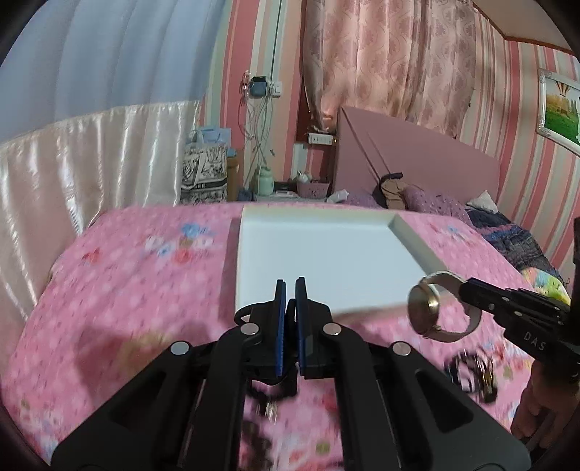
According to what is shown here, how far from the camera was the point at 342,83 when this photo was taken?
3.506ft

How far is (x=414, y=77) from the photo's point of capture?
3.436 feet

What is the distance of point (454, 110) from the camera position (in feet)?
3.947

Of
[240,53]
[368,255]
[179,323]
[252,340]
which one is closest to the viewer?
[252,340]

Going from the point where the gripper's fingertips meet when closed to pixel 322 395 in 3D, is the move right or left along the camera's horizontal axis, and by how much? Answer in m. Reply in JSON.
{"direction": "right", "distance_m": 0.031}

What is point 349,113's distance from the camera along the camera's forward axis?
1131 mm

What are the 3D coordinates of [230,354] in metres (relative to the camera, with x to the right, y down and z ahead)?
(-0.019, 0.039, 0.060)

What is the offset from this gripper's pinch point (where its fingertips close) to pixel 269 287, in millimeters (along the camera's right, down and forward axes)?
(-26, 39, 158)

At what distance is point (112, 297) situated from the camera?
20.8 cm

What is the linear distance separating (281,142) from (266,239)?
1.011 m

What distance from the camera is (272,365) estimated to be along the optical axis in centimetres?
6.1

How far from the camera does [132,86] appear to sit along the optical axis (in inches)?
13.95

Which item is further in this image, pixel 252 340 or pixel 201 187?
pixel 201 187

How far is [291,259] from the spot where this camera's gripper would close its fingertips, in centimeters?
21.1

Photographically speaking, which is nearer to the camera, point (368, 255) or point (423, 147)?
point (368, 255)

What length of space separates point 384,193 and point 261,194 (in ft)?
2.376

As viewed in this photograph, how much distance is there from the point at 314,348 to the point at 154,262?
0.295 metres

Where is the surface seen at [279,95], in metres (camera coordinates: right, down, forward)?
(-0.060, -0.750, 1.080)

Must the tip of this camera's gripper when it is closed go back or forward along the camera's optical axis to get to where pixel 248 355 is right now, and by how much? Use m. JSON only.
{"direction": "back", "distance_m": 0.064}

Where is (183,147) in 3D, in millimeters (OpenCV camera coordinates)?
(-356, -278, 656)

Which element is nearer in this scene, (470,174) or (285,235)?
(285,235)

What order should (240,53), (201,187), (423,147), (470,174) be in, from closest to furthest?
(201,187) < (240,53) < (423,147) < (470,174)

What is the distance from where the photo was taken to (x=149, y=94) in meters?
0.441

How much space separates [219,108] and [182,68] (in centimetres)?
59.1

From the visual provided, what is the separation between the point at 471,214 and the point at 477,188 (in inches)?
21.68

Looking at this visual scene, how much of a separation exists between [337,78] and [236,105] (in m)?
0.593

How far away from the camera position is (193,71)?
550 mm
